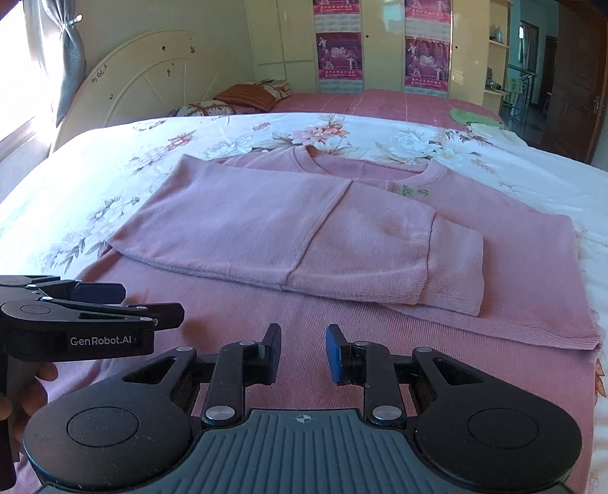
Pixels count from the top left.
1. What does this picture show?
A partly folded pink long-sleeved garment lies on a bed with a white floral sheet, with black robotic grippers in front of it.
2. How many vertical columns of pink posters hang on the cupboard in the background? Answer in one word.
Two
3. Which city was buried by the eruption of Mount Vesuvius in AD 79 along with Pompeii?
Herculaneum was also buried by the eruption.
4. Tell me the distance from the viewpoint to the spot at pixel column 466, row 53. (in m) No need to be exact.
It's 1.58 metres away.
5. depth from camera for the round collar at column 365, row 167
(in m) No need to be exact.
About 0.33 metres.
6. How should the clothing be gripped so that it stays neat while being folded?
Pinch it gently by the edges and lay each fold down slowly, smoothing out any creases.
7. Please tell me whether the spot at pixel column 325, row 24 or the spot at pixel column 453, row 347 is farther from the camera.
It would be the spot at pixel column 325, row 24.
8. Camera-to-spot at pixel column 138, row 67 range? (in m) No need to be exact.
The depth is 1.00 metres.
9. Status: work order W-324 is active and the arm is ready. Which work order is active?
Work order W-324
